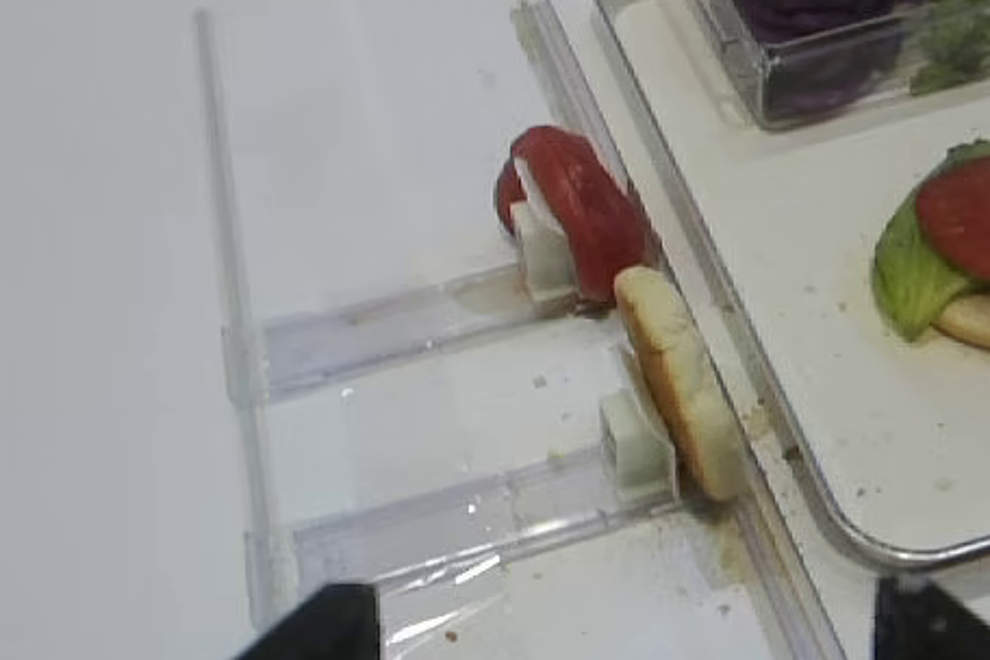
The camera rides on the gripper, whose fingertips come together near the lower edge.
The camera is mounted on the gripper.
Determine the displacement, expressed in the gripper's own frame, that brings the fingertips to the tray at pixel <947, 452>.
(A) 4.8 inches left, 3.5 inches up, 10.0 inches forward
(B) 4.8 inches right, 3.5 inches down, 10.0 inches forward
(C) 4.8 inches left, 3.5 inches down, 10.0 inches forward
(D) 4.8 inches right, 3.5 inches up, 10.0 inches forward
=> B
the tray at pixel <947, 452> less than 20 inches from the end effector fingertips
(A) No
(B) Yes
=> B
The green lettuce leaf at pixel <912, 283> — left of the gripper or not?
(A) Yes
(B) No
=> B
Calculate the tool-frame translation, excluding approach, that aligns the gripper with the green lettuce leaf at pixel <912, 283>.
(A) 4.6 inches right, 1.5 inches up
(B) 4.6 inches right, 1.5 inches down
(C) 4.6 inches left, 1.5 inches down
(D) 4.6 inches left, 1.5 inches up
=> B
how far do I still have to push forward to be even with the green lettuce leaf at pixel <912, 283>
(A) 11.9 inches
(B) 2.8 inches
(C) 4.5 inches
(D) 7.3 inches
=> A
